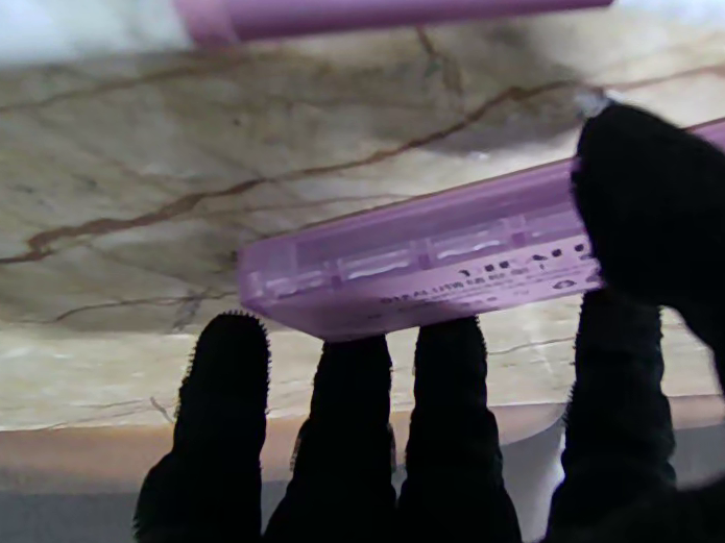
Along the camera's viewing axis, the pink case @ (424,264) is 0.109 m out.
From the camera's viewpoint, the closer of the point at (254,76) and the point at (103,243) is the point at (254,76).
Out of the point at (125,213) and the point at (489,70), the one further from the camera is the point at (125,213).
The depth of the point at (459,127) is 0.095 m.
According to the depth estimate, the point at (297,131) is 0.093 m from the camera.
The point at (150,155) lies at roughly 0.097 m from the camera.
